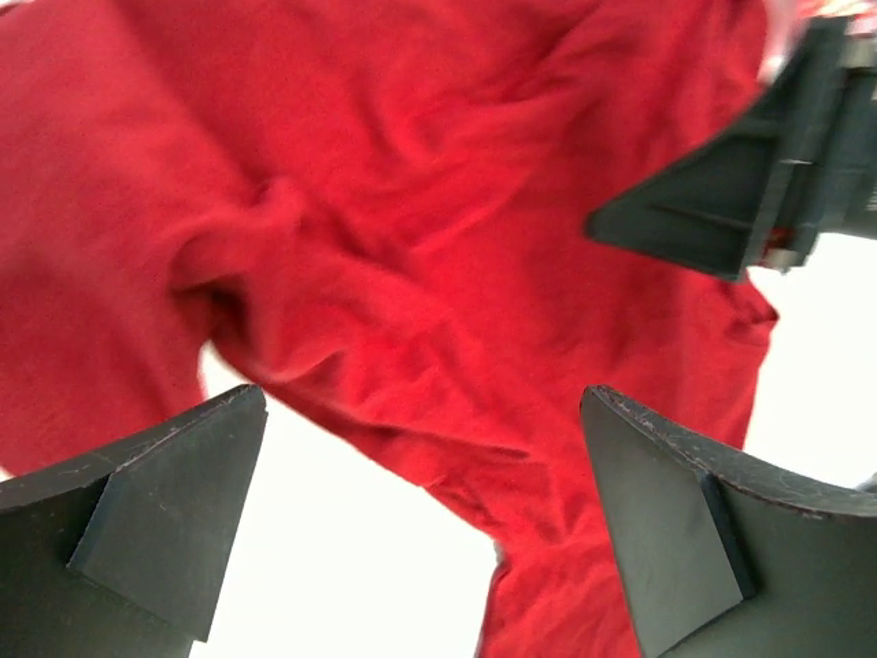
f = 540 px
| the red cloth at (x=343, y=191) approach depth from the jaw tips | 12.2 centimetres. |
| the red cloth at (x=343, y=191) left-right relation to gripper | Left. |
